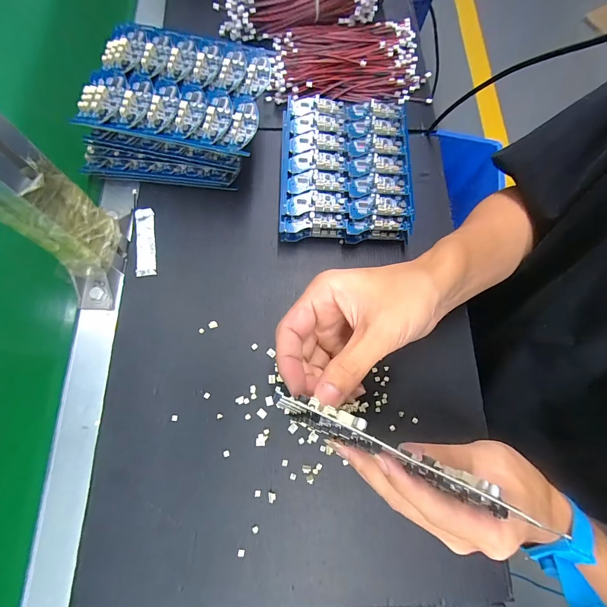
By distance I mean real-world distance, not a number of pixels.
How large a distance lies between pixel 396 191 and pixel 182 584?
1.345 feet

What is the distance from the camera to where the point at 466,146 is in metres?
1.010

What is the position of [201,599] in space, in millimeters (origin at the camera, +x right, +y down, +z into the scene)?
(-83, 240, 261)

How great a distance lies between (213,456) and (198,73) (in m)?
0.372

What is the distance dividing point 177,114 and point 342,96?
0.225 m

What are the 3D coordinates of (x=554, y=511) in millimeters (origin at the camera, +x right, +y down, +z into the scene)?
(170, 141, 219)

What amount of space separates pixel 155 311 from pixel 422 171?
351mm

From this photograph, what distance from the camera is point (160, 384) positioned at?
30.8 centimetres

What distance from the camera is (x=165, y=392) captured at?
306mm

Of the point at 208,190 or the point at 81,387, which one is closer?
the point at 81,387

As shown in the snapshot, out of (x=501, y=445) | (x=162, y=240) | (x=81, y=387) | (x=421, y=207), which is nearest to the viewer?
(x=501, y=445)

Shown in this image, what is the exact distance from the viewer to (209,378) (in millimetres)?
312

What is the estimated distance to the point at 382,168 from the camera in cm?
35.1

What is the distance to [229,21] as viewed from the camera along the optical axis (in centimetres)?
41.8

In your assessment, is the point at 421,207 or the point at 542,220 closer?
the point at 542,220

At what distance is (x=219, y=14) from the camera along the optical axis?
1.365ft

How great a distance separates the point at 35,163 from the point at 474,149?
114.9 centimetres

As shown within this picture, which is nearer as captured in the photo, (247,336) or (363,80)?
(247,336)

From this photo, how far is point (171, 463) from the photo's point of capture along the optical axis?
11.32 inches

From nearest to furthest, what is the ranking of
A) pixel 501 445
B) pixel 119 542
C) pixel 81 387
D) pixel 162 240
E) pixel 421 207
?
pixel 501 445
pixel 119 542
pixel 81 387
pixel 162 240
pixel 421 207

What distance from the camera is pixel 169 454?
0.289m

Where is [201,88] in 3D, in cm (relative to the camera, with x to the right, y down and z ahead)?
(-10.2, -21.5, 32.3)

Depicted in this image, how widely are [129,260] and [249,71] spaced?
0.233 meters
